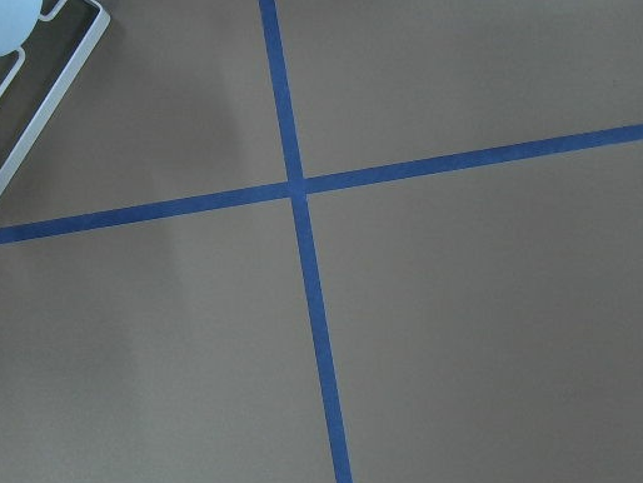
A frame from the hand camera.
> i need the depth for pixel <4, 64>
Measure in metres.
0.395
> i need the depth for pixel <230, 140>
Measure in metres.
0.401
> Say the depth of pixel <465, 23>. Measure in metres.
0.402
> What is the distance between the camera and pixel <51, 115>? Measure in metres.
0.400
